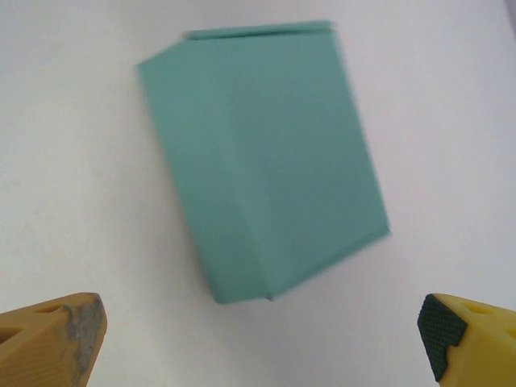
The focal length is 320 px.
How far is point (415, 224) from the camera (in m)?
0.293
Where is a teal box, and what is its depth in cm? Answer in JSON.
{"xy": [253, 112], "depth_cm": 16.8}
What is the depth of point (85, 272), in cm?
17.1
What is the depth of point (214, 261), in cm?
18.7
